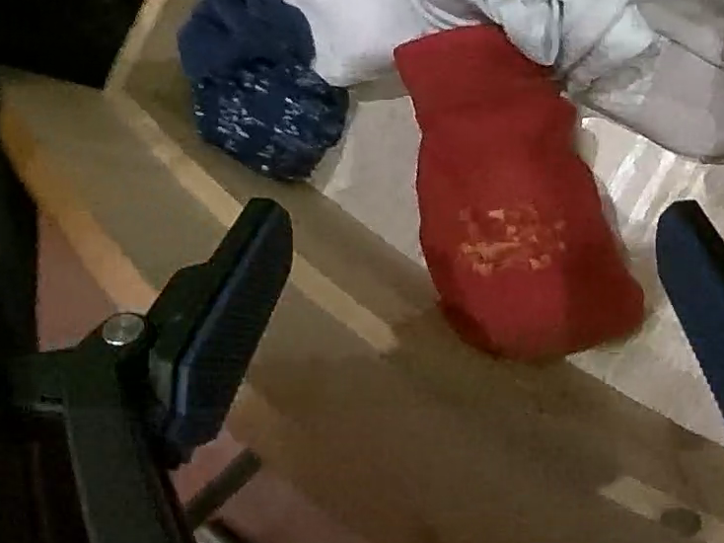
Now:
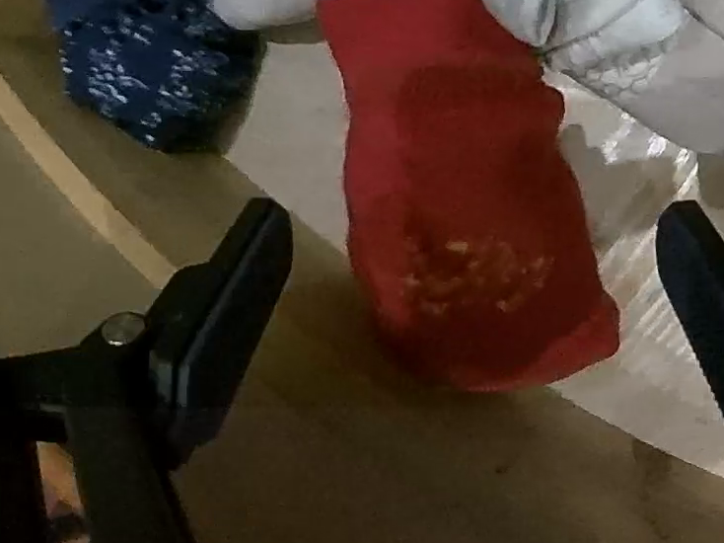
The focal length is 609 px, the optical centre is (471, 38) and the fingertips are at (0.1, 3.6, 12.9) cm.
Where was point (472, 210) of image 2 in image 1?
[508, 190]
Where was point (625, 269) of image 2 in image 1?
[641, 253]
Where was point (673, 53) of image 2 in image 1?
[660, 72]
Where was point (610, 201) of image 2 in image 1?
[631, 203]
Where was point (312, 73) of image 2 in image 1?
[392, 121]
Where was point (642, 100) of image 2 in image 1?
[643, 113]
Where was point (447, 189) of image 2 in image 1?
[488, 174]
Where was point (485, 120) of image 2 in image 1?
[518, 127]
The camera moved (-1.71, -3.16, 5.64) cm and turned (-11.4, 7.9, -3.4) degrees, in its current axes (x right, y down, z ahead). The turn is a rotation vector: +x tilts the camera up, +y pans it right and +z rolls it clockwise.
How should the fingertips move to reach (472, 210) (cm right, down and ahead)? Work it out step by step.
In image 1: (508, 190)
Lens distortion: small
With the camera's turn undone = (508, 190) rotated by (11.4, -7.9, 3.4) degrees = (419, 65)
Parallax in y = 65 - 210 = -145 px
Pixels from centre = 65 - 38 = 27 px
Depth = (focal length × move down - pixels from centre × move ahead) / parallax = (609 × (-3.16) - 27 × 5.64) / (-145) = (-1924.44 - 152.28) / (-145) = -2076.72 / (-145) = 14.3 cm
Right of the camera ≈ 0.0 cm
Down from the camera ≈ 4.2 cm
From the fingertips = (right, down, depth) - fingertips = (0.0, 4.2, 14.3) - (0.1, 3.6, 12.9) = (-0.1, 0.6, 1.4) cm
Between the fingers? maybe
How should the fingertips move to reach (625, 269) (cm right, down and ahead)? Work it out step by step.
In image 1: (641, 253)
Lens distortion: noticeable, but triangulation still works here
With the camera's turn undone = (641, 253) rotated by (11.4, -7.9, 3.4) degrees = (539, 127)
Parallax in y = 127 - 269 = -142 px
Pixels from centre = 127 - 38 = 89 px
Depth = (focal length × move down - pixels from centre × move ahead) / parallax = (609 × (-3.16) - 89 × 5.64) / (-142) = (-1924.44 - 501.96) / (-142) = -2426.4 / (-142) = 17.1 cm
Right of the camera ≈ 4.6 cm
Down from the camera ≈ 7.0 cm
From the fingertips = (right, down, depth) - fingertips = (4.6, 7.0, 17.1) - (0.1, 3.6, 12.9) = (4.5, 3.4, 4.2) cm
Between the fingers? no
